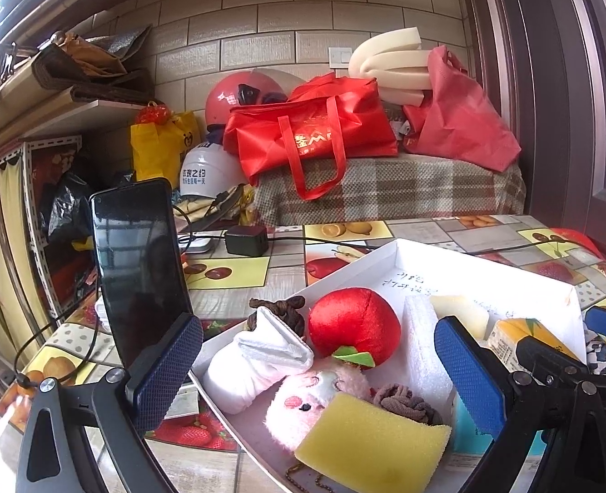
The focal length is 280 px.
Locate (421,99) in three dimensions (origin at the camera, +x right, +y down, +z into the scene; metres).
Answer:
(0.331, -0.414, 0.661)

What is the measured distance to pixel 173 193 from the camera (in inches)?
29.41

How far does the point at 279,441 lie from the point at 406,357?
0.114 metres

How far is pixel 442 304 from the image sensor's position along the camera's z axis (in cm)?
23.3

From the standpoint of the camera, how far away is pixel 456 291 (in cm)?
29.1

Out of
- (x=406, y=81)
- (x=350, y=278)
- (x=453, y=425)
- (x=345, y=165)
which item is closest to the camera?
(x=453, y=425)

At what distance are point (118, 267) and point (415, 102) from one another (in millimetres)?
795

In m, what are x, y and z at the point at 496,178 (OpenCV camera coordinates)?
(0.478, -0.167, 0.559)

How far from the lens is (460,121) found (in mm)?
548

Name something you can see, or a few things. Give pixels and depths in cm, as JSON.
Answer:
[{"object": "red plush apple", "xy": [354, 326], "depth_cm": 17.6}, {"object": "pink plush", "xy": [308, 404], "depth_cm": 13.5}, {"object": "yellow sponge", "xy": [372, 454], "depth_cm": 8.7}, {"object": "phone", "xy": [140, 272], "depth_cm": 18.4}, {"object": "white tray", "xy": [481, 263], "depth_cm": 27.8}, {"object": "white folded cloth", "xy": [258, 363], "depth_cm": 15.7}]

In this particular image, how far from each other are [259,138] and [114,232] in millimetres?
478

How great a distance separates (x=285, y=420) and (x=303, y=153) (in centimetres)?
54.1

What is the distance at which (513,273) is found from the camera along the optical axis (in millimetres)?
249

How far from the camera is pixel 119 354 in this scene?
0.561ft

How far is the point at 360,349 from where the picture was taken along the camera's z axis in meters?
0.176

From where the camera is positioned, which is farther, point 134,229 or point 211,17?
point 211,17

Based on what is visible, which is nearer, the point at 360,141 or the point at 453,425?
the point at 453,425

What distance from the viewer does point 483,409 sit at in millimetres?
61
